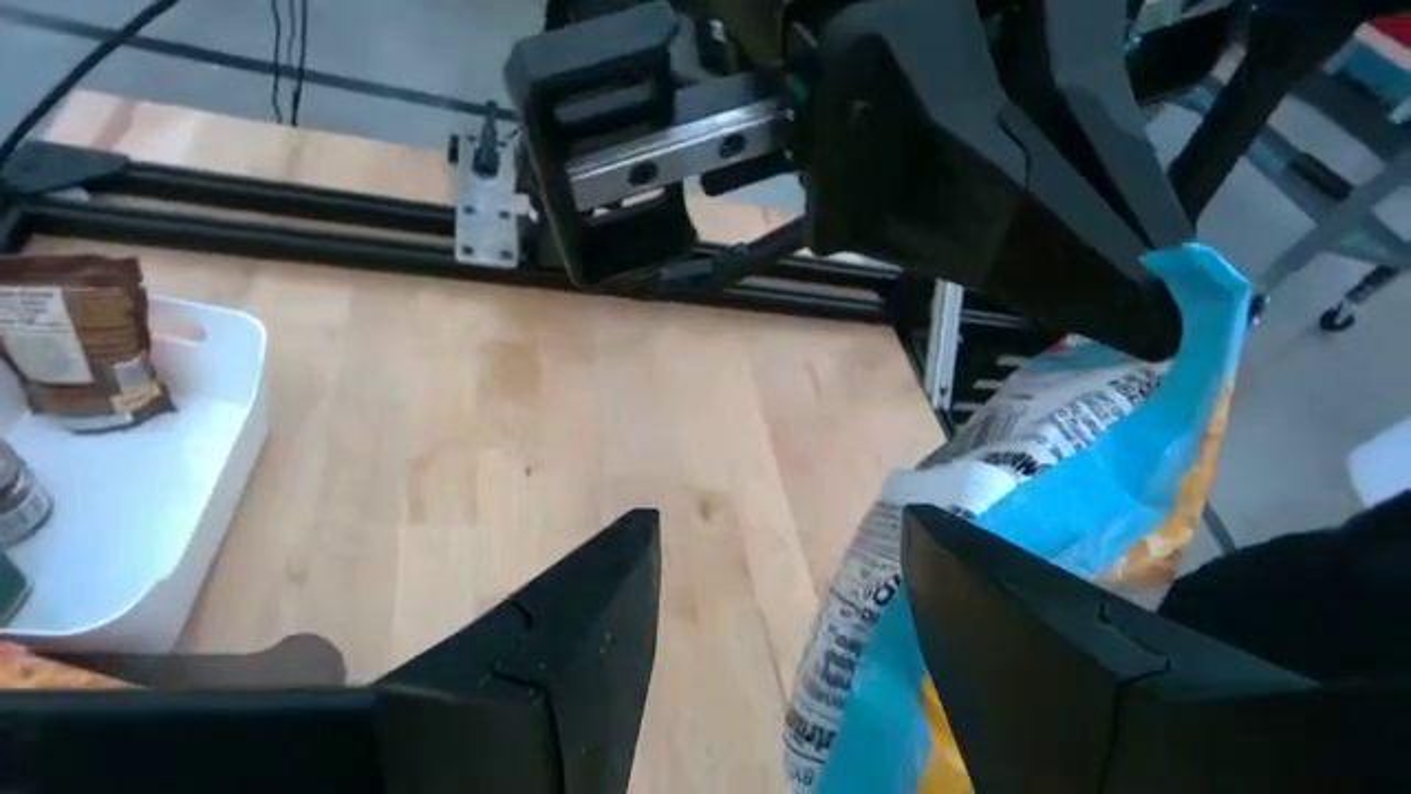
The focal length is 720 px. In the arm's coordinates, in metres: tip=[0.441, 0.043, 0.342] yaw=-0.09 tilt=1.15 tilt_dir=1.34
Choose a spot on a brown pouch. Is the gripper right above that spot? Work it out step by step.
Brown pouch: pixel (76, 338)
Spot straight below the gripper: below the image
Offset right in the image ≈ -0.286 m
Offset up in the image ≈ 0.220 m
Image right, in the arm's axes = (cos(yaw), sin(yaw)) = (cos(-0.09), sin(-0.09)) = (0.996, -0.090)
Image up, in the arm's axes = (-sin(yaw), cos(yaw)) = (0.090, 0.996)
Move = offset right · image right + offset up · image up = -0.286 · (0.996, -0.090) + 0.220 · (0.090, 0.996) = (-0.265, 0.245) m
Target = tip + move = (0.441, 0.043) + (-0.265, 0.245) = (0.176, 0.288) m
Distance to move = √((-0.265)² + 0.245²) = 0.361 m
Lined up (within 0.02 m)? 0.361 ≥ 0.02, so no
